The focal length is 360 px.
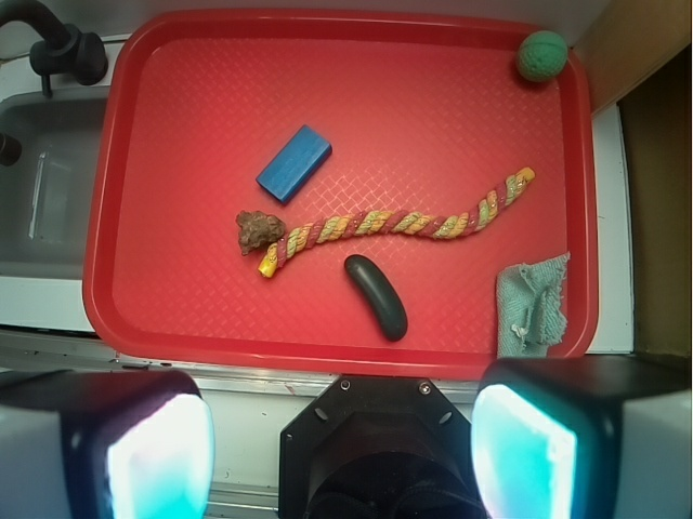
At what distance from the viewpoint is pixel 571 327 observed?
0.924 ft

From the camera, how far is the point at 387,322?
0.920 feet

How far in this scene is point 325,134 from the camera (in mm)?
314

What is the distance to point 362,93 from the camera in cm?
31.6

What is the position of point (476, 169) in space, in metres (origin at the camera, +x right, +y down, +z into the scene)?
(0.129, -0.083, 0.307)

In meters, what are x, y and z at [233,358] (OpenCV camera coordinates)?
(-0.077, 0.075, 0.284)

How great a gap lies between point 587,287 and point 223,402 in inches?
12.37

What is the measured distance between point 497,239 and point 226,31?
309 mm

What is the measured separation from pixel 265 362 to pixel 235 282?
7.2 cm

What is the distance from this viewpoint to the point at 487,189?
1.002 ft

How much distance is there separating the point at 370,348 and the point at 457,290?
88 mm

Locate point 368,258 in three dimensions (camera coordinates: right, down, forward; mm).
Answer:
(32, -5, 292)

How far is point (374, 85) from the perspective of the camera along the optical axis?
0.32m

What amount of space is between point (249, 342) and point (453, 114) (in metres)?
0.27

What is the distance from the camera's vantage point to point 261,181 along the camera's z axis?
0.986ft

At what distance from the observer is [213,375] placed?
0.30 metres

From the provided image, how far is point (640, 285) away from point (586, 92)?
0.18m

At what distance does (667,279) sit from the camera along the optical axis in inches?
10.25
